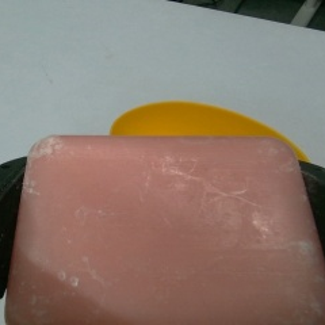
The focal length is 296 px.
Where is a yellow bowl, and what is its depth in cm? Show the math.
Position in the image: (198, 118)
Edges: (121, 114), (286, 136)
Size in the image = √((286 - 121)² + (136 - 114)²) = 166 px
Real size ≈ 10.5 cm
Distance from the camera = focal length · real size / size in the image = 296 · 10.5 / 166 = 18.7 cm
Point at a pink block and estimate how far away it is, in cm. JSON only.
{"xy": [171, 229], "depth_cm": 6.6}
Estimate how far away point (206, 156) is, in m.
0.074
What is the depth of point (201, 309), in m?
0.060
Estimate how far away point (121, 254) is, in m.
0.064
